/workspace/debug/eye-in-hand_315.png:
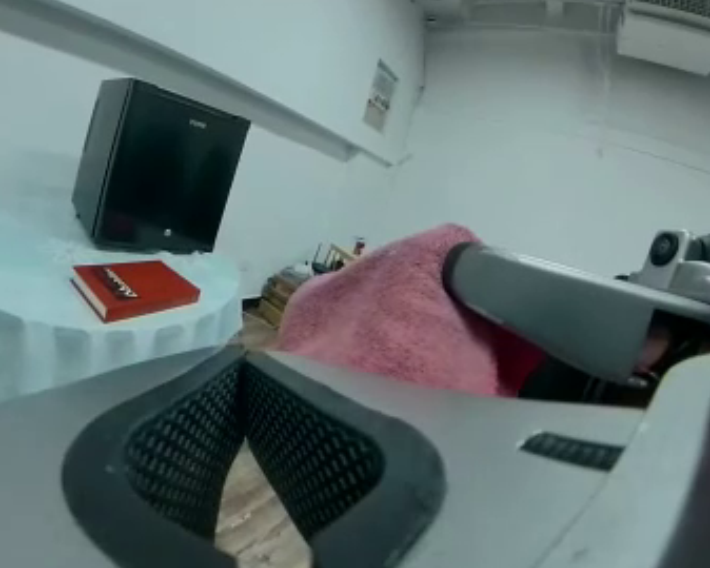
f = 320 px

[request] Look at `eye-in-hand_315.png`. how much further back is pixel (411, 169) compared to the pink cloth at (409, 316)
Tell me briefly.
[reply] Looks like 2.96 m.
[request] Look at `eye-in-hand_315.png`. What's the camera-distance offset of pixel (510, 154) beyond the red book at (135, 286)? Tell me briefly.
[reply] Depth difference is 2.15 m.
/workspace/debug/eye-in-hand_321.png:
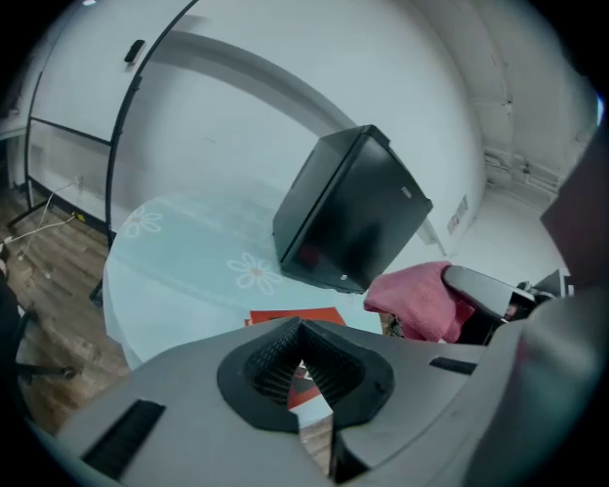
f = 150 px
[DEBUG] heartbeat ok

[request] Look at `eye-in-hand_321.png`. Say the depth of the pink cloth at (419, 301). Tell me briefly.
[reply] Close to 0.12 m.
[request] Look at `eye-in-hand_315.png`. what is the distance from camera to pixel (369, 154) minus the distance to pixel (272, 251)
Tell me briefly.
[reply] It's 0.41 m deeper.
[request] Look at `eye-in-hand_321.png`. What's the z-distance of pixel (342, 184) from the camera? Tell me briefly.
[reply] It's about 0.33 m away.
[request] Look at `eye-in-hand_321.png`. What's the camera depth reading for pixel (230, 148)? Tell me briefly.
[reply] 0.69 m.
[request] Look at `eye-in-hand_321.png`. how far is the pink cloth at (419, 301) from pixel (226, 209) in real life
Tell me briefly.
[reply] Somewhere around 0.69 m.
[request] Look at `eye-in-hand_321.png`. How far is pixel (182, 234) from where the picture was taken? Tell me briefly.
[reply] 0.33 m.
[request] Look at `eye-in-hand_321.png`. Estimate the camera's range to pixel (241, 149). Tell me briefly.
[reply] Looks like 0.71 m.
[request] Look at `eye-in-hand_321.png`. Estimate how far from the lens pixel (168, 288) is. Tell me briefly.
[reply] About 0.20 m from the camera.
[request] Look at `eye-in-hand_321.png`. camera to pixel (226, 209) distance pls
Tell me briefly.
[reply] Close to 0.59 m.
